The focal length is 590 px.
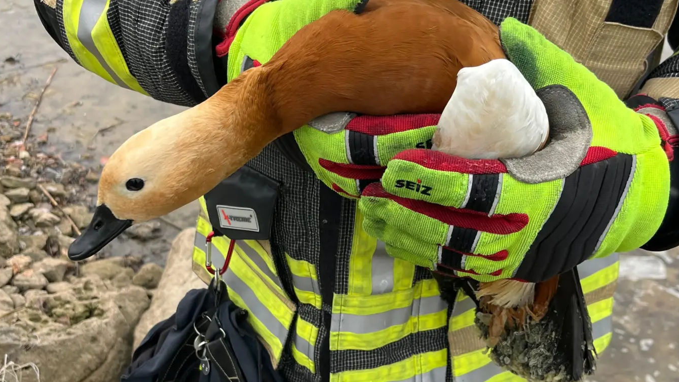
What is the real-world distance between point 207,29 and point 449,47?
44 centimetres

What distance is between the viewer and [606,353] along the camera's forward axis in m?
2.70

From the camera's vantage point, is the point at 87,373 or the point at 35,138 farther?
the point at 35,138

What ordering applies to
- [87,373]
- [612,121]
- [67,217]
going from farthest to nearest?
[67,217] → [87,373] → [612,121]

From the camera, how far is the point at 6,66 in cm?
461

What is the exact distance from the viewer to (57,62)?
471 centimetres

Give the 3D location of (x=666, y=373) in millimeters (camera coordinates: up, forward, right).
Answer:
(-801, 2623, 1438)

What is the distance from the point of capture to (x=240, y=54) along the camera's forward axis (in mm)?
1003

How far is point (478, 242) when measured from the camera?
82 cm

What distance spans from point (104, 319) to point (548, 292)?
68.2 inches

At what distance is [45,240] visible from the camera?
301cm

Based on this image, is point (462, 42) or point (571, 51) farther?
point (571, 51)

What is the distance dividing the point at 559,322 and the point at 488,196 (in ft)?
1.40

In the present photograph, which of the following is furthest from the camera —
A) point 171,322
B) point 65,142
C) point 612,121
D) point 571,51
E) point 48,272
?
point 65,142

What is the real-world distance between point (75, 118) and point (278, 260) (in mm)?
3468

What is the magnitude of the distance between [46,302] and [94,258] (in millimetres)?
739

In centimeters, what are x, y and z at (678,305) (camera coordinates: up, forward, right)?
(-56, 290, 164)

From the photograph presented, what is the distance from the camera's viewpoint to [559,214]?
2.73 feet

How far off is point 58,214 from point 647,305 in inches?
123

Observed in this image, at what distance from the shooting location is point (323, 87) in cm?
89

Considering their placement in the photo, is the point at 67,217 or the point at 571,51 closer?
the point at 571,51

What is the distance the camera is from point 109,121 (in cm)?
408

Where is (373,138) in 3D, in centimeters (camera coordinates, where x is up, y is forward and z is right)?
(8, 86, 5)
